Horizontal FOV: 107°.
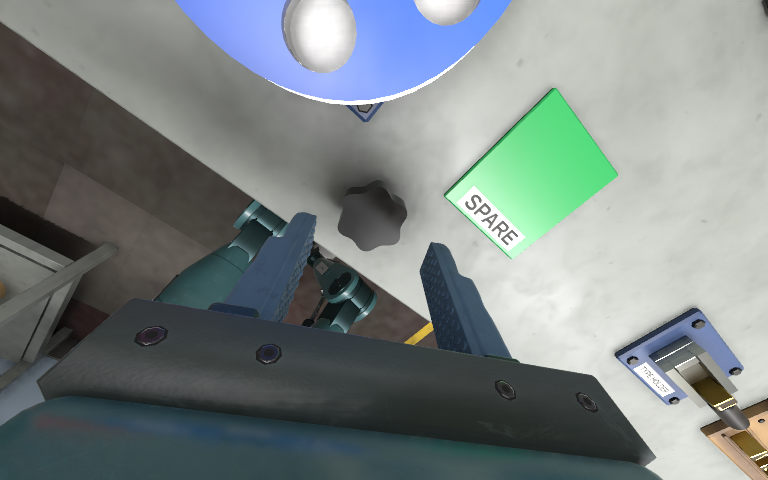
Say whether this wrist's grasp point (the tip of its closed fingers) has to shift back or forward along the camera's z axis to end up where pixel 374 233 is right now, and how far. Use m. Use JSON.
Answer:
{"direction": "forward", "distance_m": 0.030}

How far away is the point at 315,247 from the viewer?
112.6 cm

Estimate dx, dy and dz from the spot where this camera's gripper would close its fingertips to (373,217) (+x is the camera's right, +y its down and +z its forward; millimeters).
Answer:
(0, -16, 25)

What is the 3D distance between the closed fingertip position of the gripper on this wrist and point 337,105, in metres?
0.09

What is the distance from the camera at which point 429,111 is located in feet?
0.58

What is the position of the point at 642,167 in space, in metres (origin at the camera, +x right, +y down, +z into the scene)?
(0.178, -0.050, 0.197)

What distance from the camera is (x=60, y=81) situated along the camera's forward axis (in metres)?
0.89

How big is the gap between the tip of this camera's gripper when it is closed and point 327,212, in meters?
0.07

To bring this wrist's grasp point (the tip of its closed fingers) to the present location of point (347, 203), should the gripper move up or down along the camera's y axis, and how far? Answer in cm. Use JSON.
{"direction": "up", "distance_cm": 2.4}

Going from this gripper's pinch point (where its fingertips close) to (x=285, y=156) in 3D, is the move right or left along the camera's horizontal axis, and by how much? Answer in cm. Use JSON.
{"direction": "left", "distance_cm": 5.7}

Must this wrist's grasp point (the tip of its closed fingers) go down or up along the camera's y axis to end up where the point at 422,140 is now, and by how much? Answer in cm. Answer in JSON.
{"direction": "up", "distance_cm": 6.6}

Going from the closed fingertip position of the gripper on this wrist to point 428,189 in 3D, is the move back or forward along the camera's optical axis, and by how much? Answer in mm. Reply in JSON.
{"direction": "forward", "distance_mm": 47}

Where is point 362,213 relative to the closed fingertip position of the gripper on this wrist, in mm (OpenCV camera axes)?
(-6, -19, 24)

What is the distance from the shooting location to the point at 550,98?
171 millimetres

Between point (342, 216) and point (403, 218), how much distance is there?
0.04m

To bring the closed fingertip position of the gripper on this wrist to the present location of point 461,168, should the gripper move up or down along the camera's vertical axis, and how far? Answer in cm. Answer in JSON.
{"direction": "up", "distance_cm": 5.1}

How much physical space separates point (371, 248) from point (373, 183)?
0.138 ft

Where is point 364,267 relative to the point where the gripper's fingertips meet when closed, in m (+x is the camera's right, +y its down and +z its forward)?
(-0.009, 0.019, 0.076)

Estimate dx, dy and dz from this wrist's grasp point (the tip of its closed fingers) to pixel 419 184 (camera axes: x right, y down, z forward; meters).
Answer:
(0.031, -0.041, 0.045)
